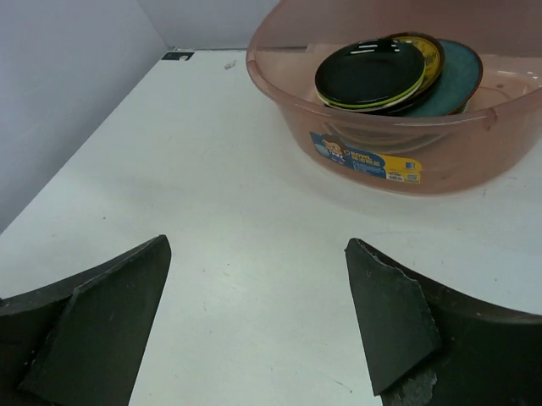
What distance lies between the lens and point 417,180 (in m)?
0.395

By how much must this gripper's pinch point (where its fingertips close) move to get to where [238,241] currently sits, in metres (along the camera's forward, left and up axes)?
(0.339, 0.042, -0.032)

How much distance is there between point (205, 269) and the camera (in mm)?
481

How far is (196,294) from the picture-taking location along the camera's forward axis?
46.2 centimetres

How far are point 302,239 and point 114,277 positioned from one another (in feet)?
1.206

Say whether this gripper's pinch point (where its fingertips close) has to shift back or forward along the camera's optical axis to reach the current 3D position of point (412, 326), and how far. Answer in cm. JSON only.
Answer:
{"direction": "back", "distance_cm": 6.8}

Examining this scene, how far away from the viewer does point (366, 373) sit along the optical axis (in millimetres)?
343

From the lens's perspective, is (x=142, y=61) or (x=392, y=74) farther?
(x=142, y=61)

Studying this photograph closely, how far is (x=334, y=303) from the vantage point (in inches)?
15.49

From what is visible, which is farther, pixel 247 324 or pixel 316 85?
pixel 316 85

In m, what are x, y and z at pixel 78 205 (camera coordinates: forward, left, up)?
(0.667, 0.391, 0.004)

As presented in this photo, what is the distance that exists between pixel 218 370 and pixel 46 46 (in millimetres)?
772

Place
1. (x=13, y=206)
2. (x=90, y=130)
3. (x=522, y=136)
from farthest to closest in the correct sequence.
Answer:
(x=90, y=130) → (x=13, y=206) → (x=522, y=136)

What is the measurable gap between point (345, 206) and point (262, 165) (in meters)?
0.167

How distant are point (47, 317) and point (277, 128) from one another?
1.821ft

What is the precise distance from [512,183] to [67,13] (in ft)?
3.019

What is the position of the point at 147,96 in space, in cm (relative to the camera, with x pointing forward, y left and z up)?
(81.8, 30.6, 27.6)

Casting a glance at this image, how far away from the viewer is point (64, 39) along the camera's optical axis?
0.745 meters

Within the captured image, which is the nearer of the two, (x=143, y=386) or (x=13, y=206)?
(x=143, y=386)

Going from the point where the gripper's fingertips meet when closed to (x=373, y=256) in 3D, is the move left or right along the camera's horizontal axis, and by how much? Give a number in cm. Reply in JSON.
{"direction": "right", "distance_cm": 4.2}

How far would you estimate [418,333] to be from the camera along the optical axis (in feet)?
0.257

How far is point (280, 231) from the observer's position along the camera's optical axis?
47.4 centimetres

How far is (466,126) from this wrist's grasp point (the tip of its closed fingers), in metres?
0.244

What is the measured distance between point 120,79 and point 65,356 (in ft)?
3.106

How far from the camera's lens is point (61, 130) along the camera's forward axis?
0.788 meters

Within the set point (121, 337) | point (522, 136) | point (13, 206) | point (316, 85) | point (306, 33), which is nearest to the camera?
point (121, 337)

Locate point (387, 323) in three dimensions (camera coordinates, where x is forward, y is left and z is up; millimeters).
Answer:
(99, -35, -35)
